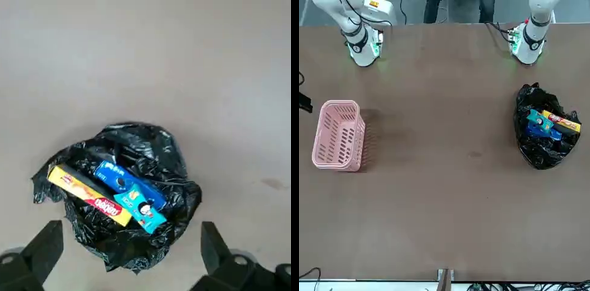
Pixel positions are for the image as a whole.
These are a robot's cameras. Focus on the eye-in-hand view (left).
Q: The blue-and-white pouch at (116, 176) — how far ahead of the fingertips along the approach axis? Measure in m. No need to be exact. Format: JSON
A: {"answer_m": 0.37}
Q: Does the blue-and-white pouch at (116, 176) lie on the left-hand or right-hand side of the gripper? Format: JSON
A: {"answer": "left"}
